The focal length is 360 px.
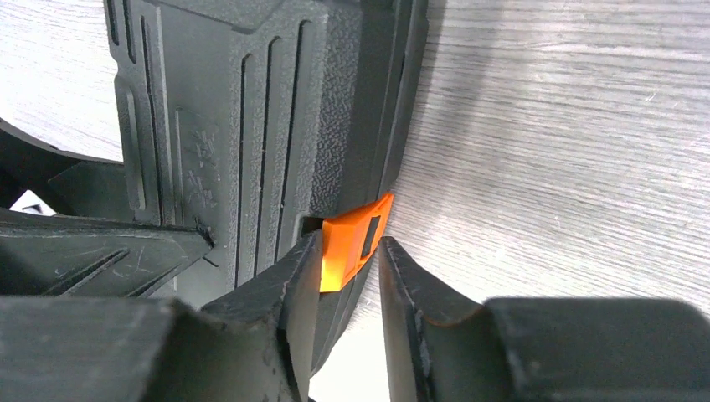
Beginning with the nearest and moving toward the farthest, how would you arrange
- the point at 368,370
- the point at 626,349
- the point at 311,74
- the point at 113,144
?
the point at 626,349
the point at 311,74
the point at 368,370
the point at 113,144

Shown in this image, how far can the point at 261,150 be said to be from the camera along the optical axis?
138mm

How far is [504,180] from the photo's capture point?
15.9cm

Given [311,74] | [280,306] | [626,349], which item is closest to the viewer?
[626,349]

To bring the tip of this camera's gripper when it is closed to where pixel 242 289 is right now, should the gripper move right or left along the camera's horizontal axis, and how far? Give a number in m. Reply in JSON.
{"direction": "left", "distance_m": 0.025}

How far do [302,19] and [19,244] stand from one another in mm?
138

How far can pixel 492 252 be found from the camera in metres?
0.17

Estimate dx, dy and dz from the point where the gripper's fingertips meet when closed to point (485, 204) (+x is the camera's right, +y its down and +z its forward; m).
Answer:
(0.062, -0.016, 0.017)

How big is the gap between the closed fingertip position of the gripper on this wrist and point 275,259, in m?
0.03

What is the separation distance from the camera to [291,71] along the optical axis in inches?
4.66

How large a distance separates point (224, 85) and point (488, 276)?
0.15 metres

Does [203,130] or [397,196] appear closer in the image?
[203,130]

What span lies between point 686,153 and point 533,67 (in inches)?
2.34

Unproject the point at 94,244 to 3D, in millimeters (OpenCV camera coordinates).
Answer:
(-111, 18, 152)

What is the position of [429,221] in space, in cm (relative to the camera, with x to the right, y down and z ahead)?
(3.7, 1.0, 18.5)

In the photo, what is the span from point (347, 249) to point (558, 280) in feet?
0.31

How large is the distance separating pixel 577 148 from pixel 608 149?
0.01m

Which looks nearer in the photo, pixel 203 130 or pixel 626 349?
pixel 626 349

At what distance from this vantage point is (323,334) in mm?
185

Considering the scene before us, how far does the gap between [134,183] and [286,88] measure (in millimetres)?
130

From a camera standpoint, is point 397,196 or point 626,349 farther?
point 397,196

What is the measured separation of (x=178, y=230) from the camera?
17.0 cm

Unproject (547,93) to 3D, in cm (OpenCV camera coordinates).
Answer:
(7.4, -4.2, 13.9)

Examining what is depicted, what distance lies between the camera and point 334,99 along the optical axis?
0.12 metres

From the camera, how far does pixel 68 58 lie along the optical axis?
1.060 ft

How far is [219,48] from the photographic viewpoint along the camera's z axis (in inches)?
5.20

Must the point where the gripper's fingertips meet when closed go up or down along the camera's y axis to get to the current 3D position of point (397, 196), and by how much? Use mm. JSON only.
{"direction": "up", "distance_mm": 20}
